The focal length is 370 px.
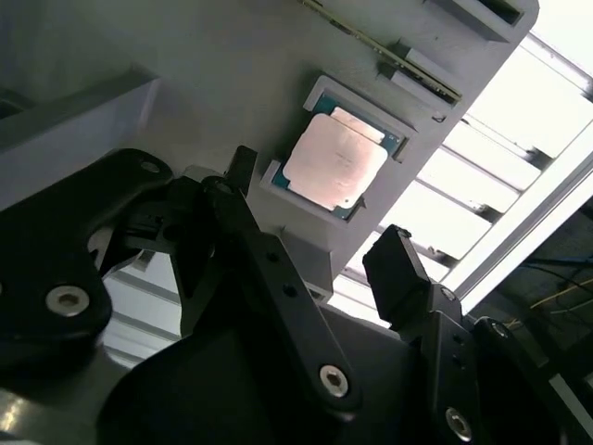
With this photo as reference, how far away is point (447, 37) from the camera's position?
168 mm

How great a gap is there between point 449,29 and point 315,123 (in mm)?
74

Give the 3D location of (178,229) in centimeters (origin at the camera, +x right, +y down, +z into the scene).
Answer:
(-3.2, 0.2, 10.2)

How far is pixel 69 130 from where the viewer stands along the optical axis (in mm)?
118

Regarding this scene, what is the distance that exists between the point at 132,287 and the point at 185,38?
0.555ft

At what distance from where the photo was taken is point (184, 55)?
175mm

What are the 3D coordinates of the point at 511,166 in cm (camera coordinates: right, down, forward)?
(12.3, -3.1, 20.7)

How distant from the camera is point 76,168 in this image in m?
0.133

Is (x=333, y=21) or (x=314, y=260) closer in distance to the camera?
(x=333, y=21)

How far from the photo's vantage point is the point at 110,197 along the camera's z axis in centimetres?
8.4

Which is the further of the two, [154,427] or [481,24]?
[481,24]

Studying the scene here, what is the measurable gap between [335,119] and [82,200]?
0.125 meters

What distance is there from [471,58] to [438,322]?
0.450ft

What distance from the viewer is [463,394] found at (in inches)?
2.90

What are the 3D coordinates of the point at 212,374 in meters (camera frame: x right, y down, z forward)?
(-0.014, 0.026, 0.063)

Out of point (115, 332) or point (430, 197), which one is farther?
point (115, 332)

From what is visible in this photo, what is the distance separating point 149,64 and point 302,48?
0.075 meters

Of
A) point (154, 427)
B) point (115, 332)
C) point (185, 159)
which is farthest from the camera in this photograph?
point (115, 332)

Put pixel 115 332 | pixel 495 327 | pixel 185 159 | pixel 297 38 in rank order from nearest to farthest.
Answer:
1. pixel 495 327
2. pixel 297 38
3. pixel 185 159
4. pixel 115 332

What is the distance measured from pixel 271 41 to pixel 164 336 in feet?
0.731

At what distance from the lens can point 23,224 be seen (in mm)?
67

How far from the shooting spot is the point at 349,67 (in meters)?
0.176

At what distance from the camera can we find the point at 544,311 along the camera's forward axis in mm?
1321
